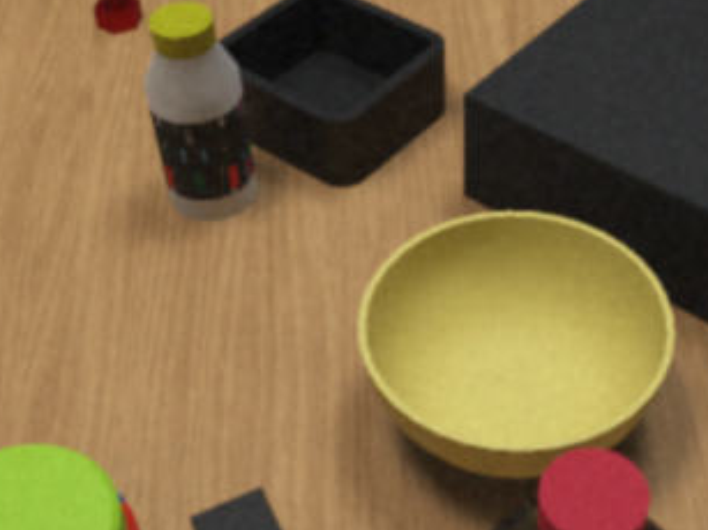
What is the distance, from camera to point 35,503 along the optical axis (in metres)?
0.39

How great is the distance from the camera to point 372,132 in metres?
0.65

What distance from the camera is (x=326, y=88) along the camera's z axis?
720 millimetres

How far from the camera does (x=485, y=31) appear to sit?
758mm

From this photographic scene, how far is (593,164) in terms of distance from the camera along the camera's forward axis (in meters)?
0.57

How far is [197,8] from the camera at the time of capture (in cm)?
59.3
